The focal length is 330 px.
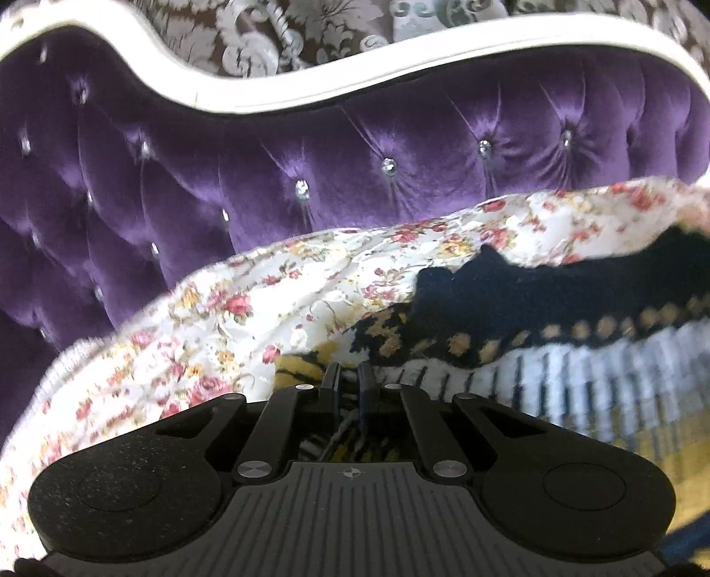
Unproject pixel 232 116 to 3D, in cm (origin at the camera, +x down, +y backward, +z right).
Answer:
(-18.6, -28.9, -12.2)

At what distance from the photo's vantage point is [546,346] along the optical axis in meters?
0.12

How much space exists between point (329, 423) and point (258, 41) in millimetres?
358

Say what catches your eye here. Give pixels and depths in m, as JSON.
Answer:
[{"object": "sweater", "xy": [555, 310], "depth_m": 0.132}]

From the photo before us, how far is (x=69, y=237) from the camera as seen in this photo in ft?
0.92

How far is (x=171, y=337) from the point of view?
23.6cm

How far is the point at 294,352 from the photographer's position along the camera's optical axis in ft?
0.61

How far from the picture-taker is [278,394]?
0.310 ft

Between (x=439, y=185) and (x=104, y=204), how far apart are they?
35.8 centimetres

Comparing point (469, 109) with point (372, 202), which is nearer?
point (469, 109)

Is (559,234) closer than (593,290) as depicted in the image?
No

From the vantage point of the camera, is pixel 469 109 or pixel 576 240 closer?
pixel 576 240

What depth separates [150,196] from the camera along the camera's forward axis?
29.5 cm

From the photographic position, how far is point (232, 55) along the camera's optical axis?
10.57 inches

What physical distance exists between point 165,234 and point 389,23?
323 mm

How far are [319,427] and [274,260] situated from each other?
19.6 cm

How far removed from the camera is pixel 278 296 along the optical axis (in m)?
0.23

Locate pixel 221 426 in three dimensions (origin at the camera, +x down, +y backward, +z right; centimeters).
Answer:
(3.2, -7.4, -3.2)
